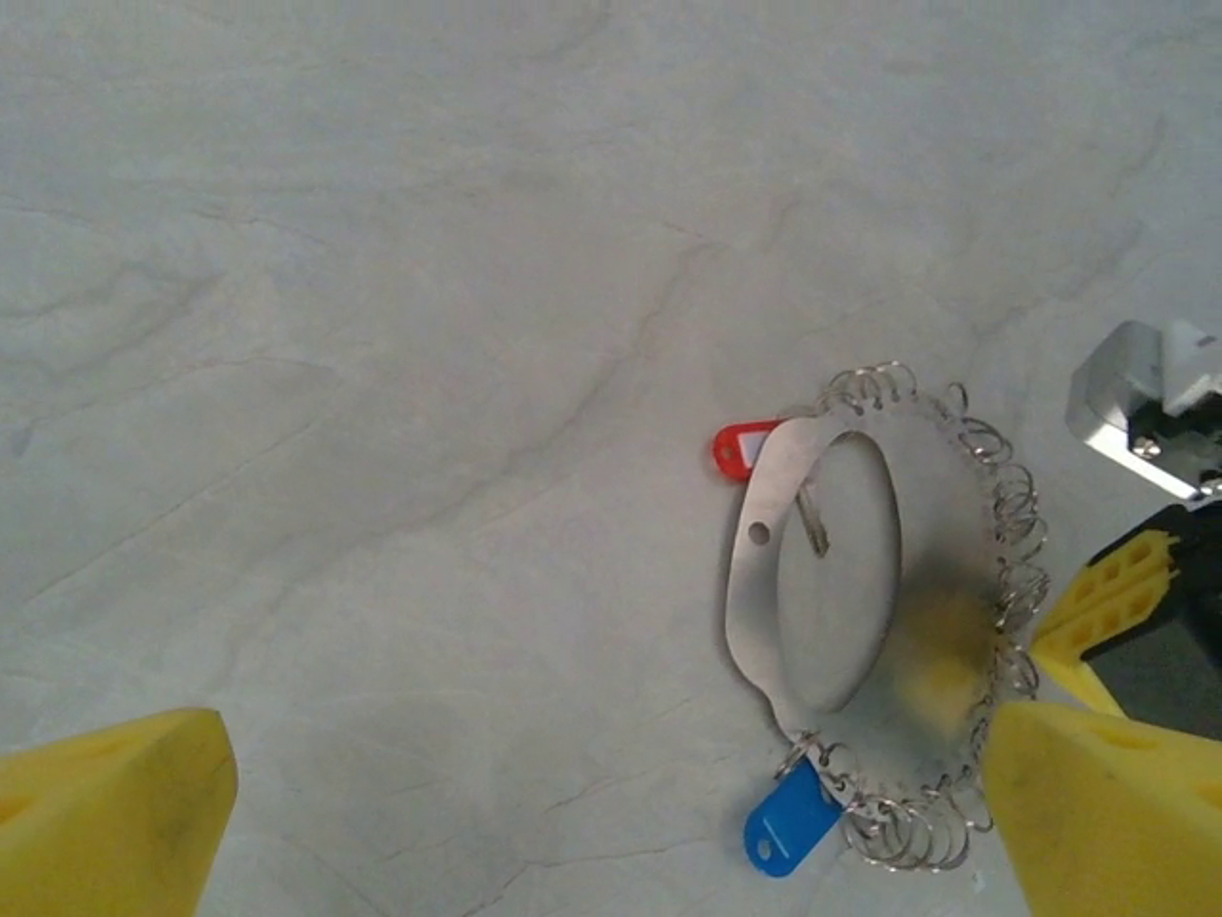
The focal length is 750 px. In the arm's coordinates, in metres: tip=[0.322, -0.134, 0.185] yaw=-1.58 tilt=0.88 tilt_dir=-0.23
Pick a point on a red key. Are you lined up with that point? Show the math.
Red key: at (743, 449)
Where the gripper would land if lowered straight down: (475, 762)
Gap right in the picture ≈ 0.100 m
Gap up in the picture ≈ 0.116 m
Picture right, in the arm's axes = (cos(yaw), sin(yaw)) = (cos(-1.58), sin(-1.58)) = (-0.009, -1.000)
Picture up, in the arm's axes = (-sin(yaw), cos(yaw)) = (1.000, -0.009)
Move = gap right × picture right + gap up × picture up = 0.100 × (-0.009, -1.000) + 0.116 × (1.000, -0.009) = (0.115, -0.101) m
Target = tip + move = (0.322, -0.134) + (0.115, -0.101) = (0.437, -0.235) m
Distance to move = √(0.115² + (-0.101)²) = 0.153 m
Lined up (within 0.02 m)? 0.153 ≥ 0.02, so no
